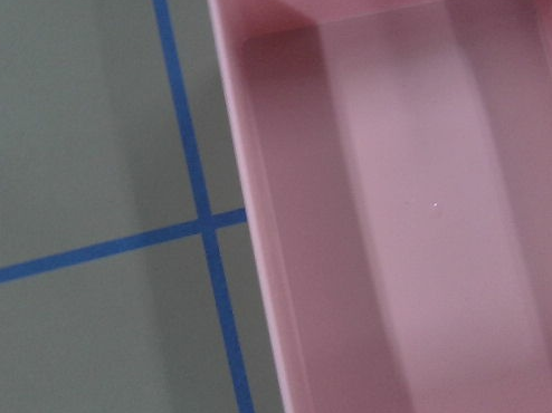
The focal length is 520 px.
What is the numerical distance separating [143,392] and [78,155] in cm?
16.7

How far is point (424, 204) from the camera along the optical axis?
1.176 feet

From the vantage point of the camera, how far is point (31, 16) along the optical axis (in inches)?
14.98

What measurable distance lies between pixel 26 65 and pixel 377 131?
0.835 feet

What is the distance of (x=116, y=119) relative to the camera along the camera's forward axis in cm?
37.2

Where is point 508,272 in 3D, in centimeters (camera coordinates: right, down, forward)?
(16.1, 4.6, 35.3)

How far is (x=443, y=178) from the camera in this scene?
36.0 centimetres

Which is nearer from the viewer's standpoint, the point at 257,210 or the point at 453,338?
the point at 257,210

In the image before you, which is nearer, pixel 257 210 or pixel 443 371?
pixel 257 210

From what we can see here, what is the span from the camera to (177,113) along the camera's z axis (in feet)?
1.219

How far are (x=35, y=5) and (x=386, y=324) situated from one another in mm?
338

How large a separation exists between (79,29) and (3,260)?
0.561 ft

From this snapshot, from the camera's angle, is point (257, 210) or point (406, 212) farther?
point (406, 212)

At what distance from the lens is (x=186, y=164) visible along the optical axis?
1.208 feet

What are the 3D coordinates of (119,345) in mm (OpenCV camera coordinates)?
(-105, 93, 359)

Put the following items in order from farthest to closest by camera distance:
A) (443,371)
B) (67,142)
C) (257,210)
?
(67,142), (443,371), (257,210)

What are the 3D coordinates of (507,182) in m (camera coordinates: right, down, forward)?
(0.163, -0.017, 0.358)

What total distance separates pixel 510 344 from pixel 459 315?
1.54 inches

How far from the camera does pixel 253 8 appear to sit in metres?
0.335

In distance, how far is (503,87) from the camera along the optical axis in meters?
0.364

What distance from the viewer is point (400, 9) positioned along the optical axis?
0.370m

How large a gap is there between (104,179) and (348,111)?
17.7cm

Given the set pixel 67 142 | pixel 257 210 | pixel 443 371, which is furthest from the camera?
pixel 67 142
